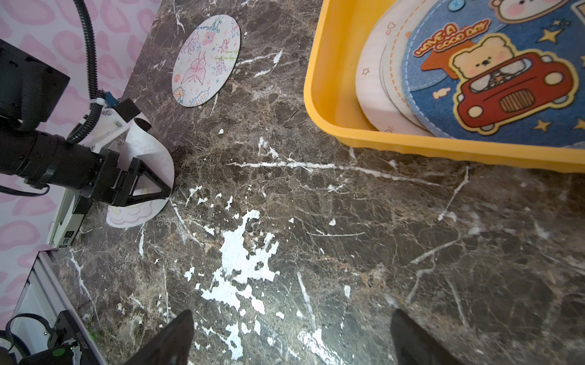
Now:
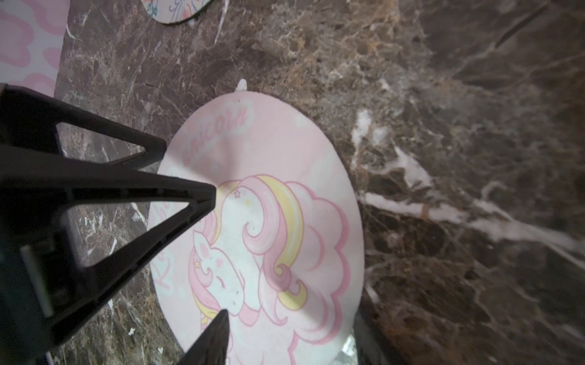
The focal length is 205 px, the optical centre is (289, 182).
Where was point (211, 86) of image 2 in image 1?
[208, 132]
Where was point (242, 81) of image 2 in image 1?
[221, 130]
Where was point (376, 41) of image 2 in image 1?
[264, 116]
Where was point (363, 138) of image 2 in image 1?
[261, 145]
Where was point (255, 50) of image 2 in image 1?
[226, 118]
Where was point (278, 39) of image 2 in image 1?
[235, 115]
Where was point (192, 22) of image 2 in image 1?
[200, 107]
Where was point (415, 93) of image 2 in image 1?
[274, 131]
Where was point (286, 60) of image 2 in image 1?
[238, 122]
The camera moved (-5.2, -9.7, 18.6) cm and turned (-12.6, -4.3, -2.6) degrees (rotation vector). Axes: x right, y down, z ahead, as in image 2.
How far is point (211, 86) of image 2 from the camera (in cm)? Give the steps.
Match in image 1: (208, 132)
Lens distortion: small, but non-square pixels can throw off triangulation
Estimated depth ≈ 15.1 cm
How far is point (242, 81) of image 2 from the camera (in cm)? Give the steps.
Match in image 1: (221, 130)
Lens distortion: small, but non-square pixels can throw off triangulation
Estimated depth ≈ 13.7 cm
